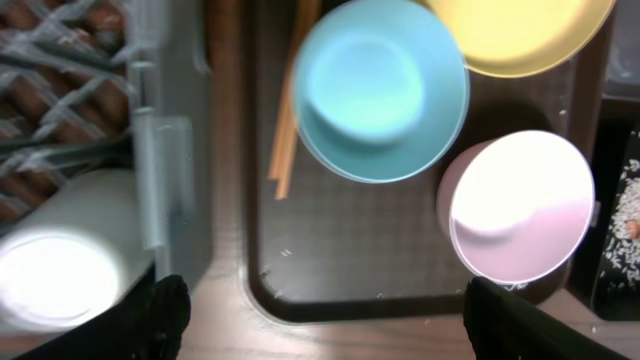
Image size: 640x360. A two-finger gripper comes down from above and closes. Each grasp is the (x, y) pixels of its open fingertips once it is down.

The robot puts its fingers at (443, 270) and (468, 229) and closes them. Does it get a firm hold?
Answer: Yes

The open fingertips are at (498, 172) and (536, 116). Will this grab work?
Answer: Yes

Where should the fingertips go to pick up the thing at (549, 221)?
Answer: [[516, 178], [546, 123]]

